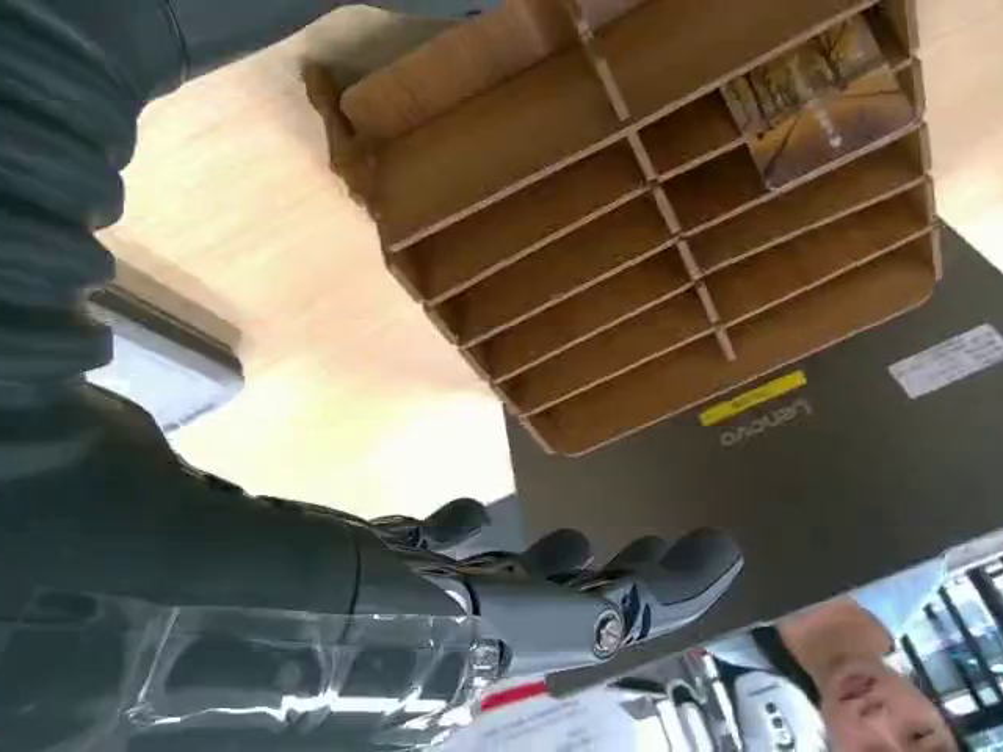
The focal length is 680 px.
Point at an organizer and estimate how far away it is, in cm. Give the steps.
Position in the image: (654, 212)
Opposite edges: (418, 300), (920, 80)
Apparent size = sqrt((920 - 418)^2 + (300 - 80)^2) = 548 px
Actual size ≈ 20.4 cm
Distance from the camera = focal length * actual size / apparent size = 680 * 20.4 / 548 = 25.3 cm
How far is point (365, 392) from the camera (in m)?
0.487
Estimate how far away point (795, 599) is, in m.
0.369
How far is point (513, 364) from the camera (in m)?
0.304
